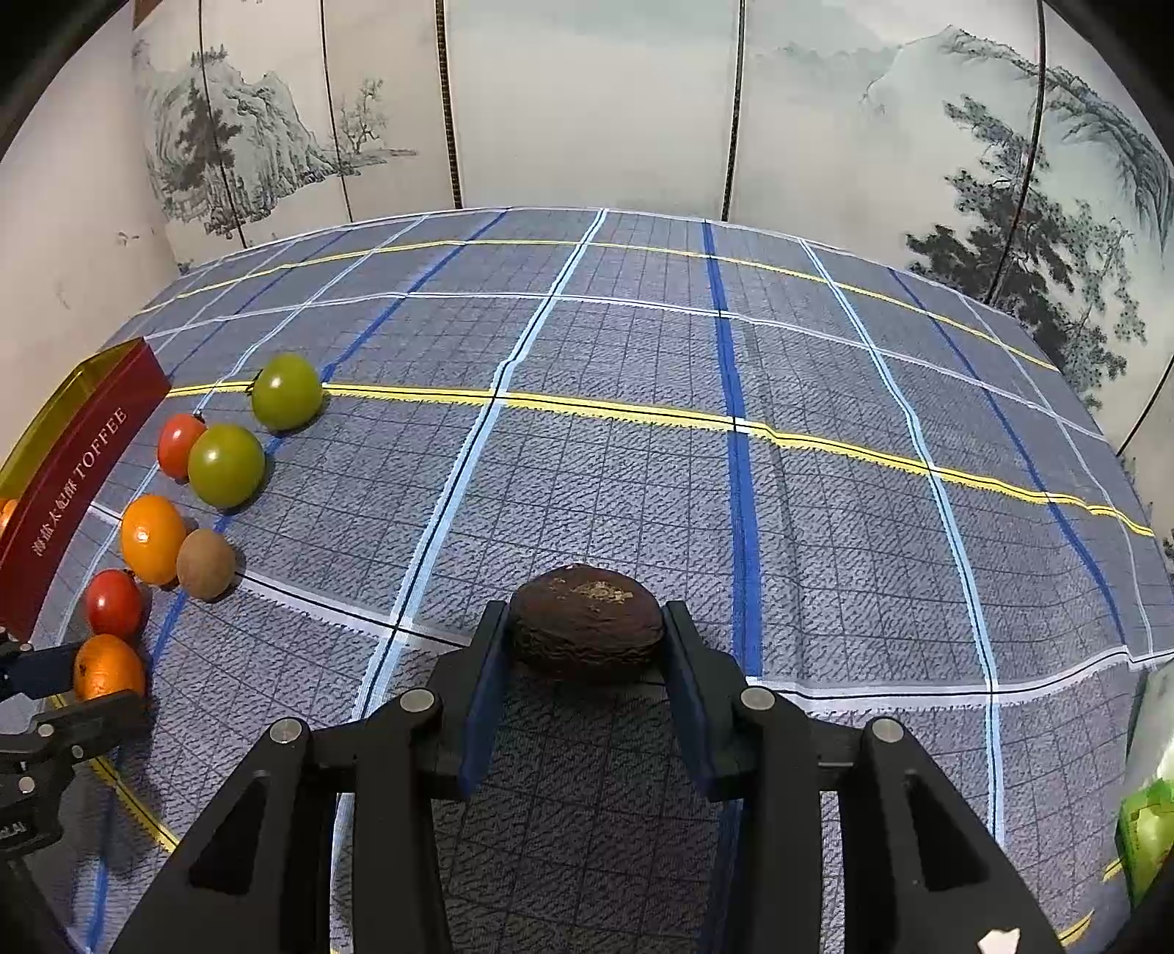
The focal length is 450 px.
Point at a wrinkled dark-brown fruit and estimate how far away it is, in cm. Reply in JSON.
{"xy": [580, 621], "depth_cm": 10.3}
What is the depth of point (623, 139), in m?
0.57
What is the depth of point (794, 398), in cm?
19.6
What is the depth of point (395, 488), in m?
0.16
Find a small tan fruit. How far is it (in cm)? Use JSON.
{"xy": [205, 564], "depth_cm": 11.9}
